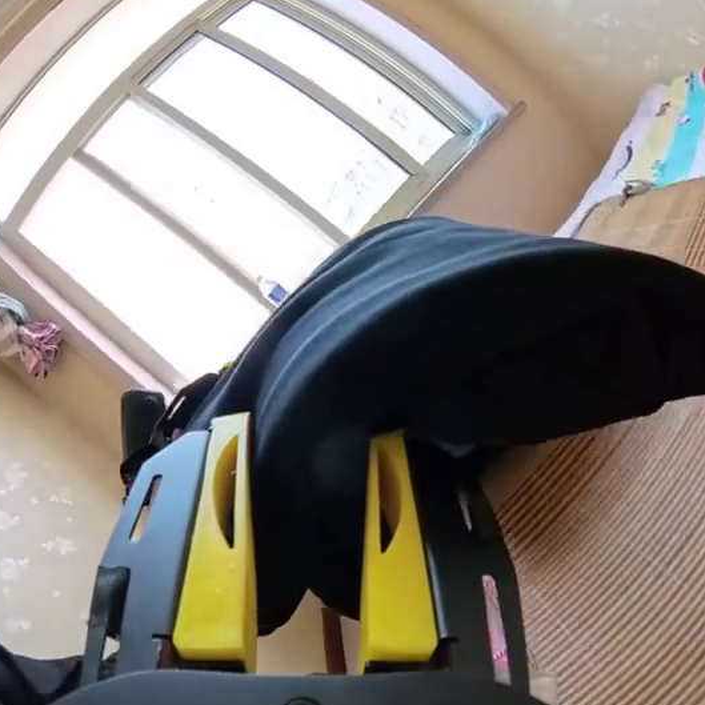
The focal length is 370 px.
[INFO] camera depth of pixel 291,92: 5.6 ft
[INFO] camera-to-pixel 595,216 distance: 3.1 ft
[INFO] depth reading for pixel 255,208: 5.6 ft
[INFO] pixel 256,197 camera distance: 5.6 ft
[INFO] camera range to pixel 51,508: 2.9 ft
[INFO] sensor-to-pixel 79,403 distance: 4.5 ft
[INFO] distance camera to pixel 51,529: 2.7 ft
